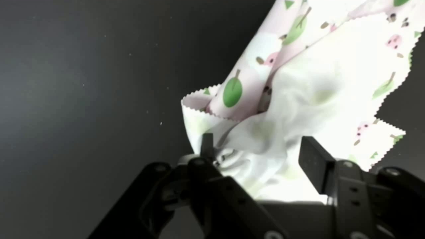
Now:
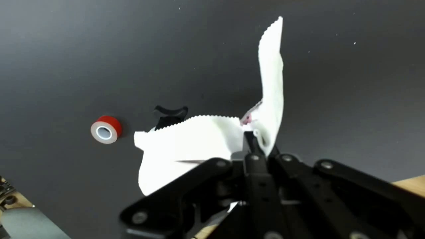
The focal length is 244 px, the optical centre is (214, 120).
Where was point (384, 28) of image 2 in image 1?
out of view
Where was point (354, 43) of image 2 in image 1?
out of view
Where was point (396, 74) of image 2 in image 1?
out of view
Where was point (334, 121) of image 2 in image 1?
out of view
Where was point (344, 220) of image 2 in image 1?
on the gripper
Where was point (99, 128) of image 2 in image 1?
out of view
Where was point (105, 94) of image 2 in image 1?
out of view
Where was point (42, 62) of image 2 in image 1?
out of view
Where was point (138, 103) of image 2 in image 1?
out of view
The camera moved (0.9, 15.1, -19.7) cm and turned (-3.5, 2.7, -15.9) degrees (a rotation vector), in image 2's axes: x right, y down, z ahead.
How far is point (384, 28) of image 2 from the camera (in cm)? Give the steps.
In image 1: out of view, so can't triangulate
Depth by eye ≈ 36.9 cm
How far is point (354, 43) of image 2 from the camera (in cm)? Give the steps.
In image 1: out of view, so can't triangulate
Depth by eye ≈ 38.3 cm
